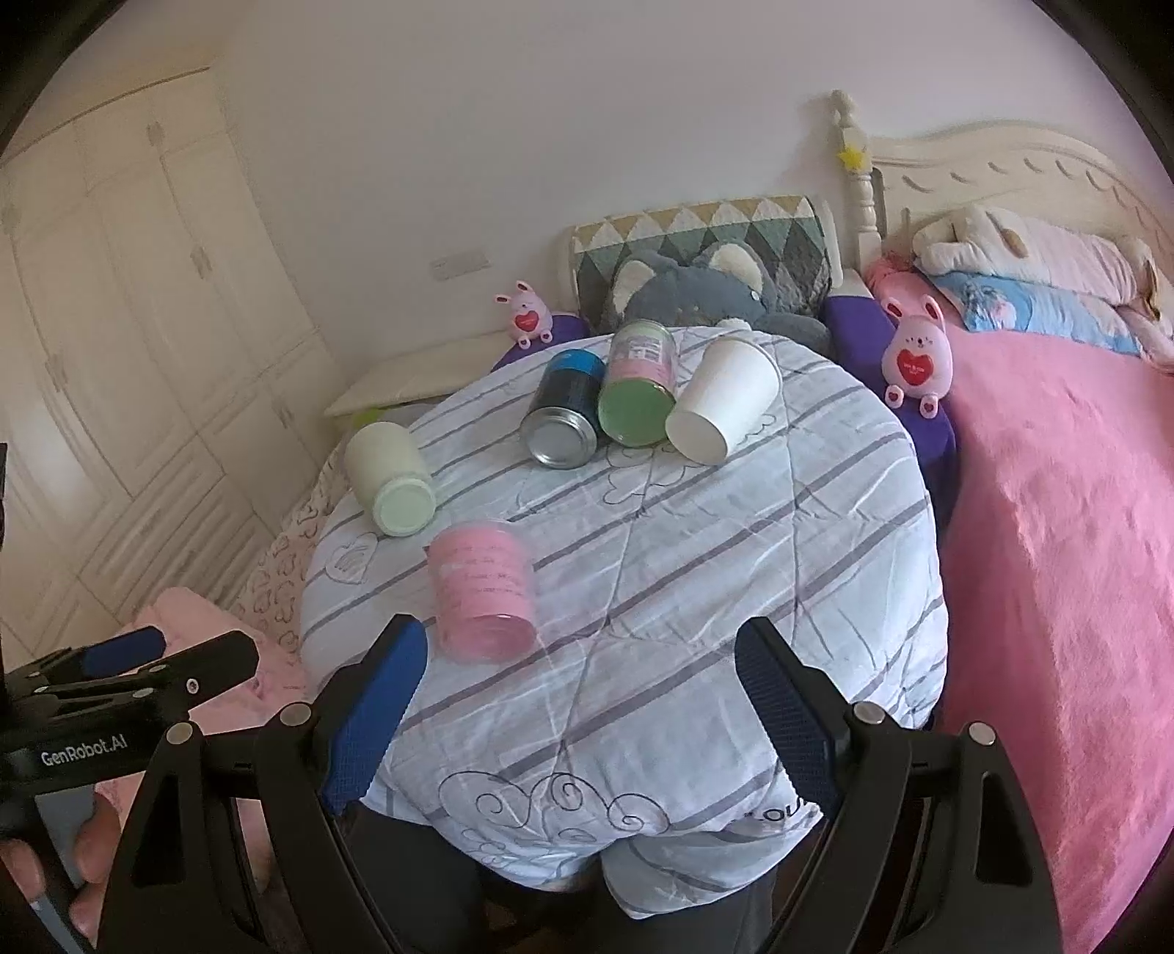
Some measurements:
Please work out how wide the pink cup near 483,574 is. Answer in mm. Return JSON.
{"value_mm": 55}
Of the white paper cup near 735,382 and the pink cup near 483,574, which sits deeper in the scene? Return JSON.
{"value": "white paper cup"}
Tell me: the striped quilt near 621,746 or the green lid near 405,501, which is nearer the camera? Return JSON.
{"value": "striped quilt"}
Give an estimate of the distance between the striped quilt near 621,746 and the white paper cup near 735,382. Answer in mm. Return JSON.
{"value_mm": 251}
